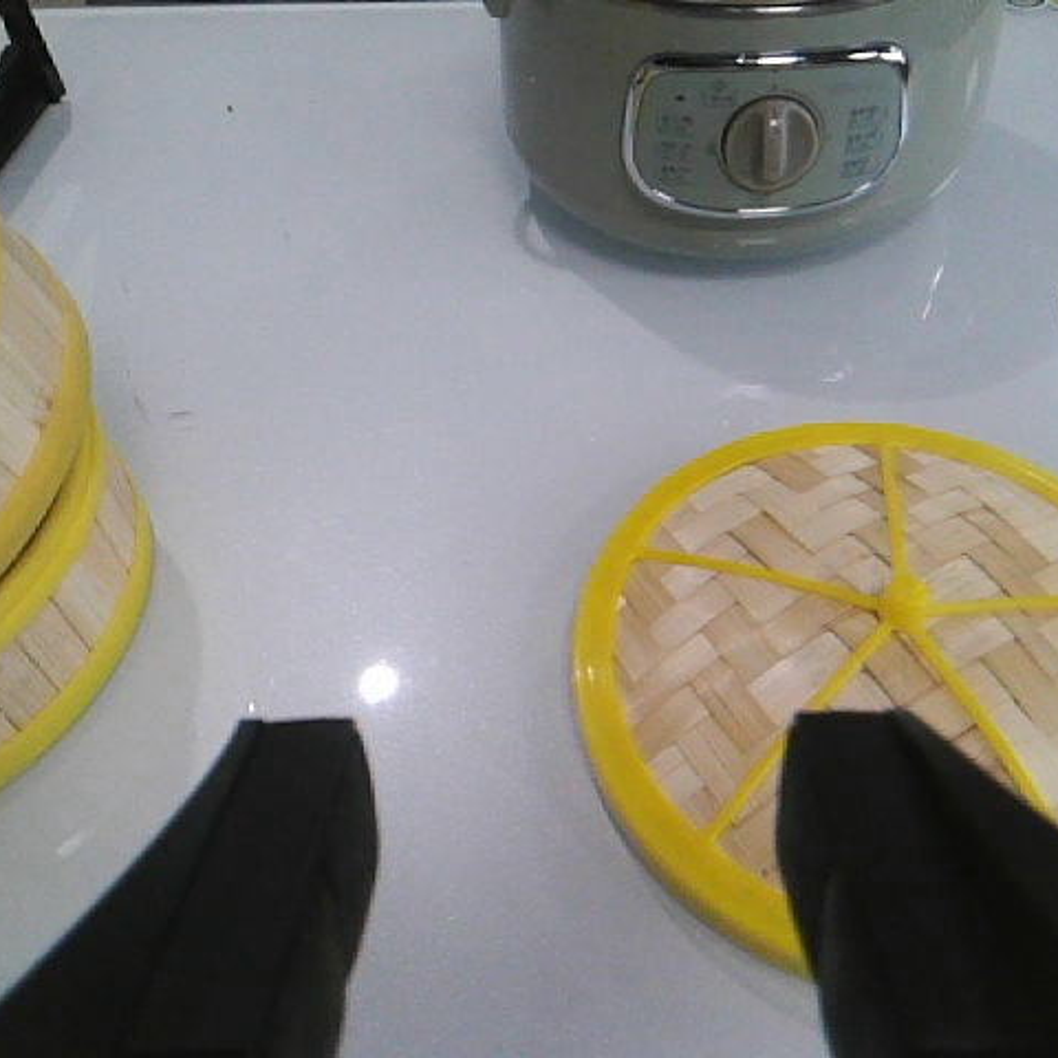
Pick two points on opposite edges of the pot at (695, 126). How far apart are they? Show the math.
Real span ≈ 22.2 cm
Edge pixels: (508, 128), (973, 128)
Span in the image = 973 − 508 = 465 px
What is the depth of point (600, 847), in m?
0.356
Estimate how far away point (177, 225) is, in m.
0.595
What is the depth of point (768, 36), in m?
0.436
